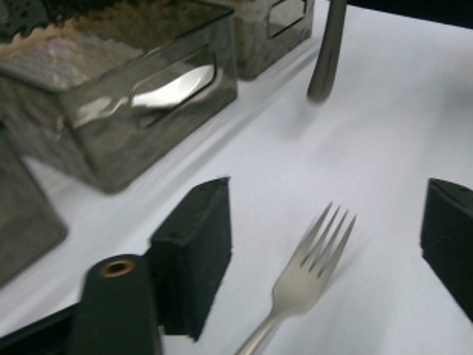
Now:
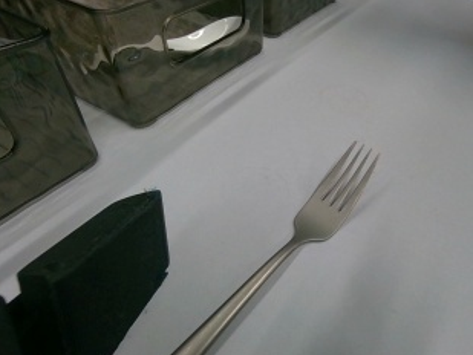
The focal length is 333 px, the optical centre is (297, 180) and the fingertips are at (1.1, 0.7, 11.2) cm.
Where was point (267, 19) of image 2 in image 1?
[241, 62]
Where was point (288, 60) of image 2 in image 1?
[265, 105]
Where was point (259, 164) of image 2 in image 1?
[236, 227]
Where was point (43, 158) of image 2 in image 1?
[9, 240]
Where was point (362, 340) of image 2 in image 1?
out of view
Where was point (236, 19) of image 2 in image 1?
[209, 69]
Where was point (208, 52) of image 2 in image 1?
[180, 110]
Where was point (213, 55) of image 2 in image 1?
[186, 111]
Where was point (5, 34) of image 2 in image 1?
out of view
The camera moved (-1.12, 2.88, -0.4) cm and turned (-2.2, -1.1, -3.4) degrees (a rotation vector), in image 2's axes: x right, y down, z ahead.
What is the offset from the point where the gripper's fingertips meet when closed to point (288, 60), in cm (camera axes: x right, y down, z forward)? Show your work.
In image 1: (265, 105)
Lens distortion: small
Without the rotation = (265, 105) rotated by (2.2, 1.1, 3.4) degrees = (276, 90)
Parallax in y = 90 - 60 = 30 px
Pixels from centre = 90 - 180 = -90 px
Depth = (focal length * move down - pixels from centre * move ahead) / parallax = (333 * 2.88 - (-90) * (-0.4)) / 30 = (959.04 - 36) / 30 = 923.04 / 30 = 30.8 cm
Right of the camera = (x - centre x) * depth / focal length = (288 - 297) * 30.8 / 333 = -0.8 cm
Down from the camera = (y - centre y) * depth / focal length = (60 - 180) * 30.8 / 333 = -11.1 cm
From the fingertips = (right, down, depth) - fingertips = (-0.8, -11.1, 30.8) - (1.1, 0.7, 11.2) = (-1.9, -11.8, 19.6) cm
Between the fingers? no
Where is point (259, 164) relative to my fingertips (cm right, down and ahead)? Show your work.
In image 1: (236, 227)
Lens distortion: small
Without the rotation = (236, 227) rotated by (2.2, 1.1, 3.4) degrees = (241, 210)
Parallax in y = 210 - 164 = 46 px
Pixels from centre = 210 - 180 = 30 px
Depth = (focal length * move down - pixels from centre * move ahead) / parallax = (333 * 2.88 - 30 * (-0.4)) / 46 = (959.04 - (-12)) / 46 = 971.04 / 46 = 21.1 cm
Right of the camera = (x - centre x) * depth / focal length = (259 - 297) * 21.1 / 333 = -2.4 cm
Down from the camera = (y - centre y) * depth / focal length = (164 - 180) * 21.1 / 333 = -1.0 cm
From the fingertips = (right, down, depth) - fingertips = (-2.4, -1.0, 21.1) - (1.1, 0.7, 11.2) = (-3.5, -1.7, 9.9) cm
Between the fingers? no
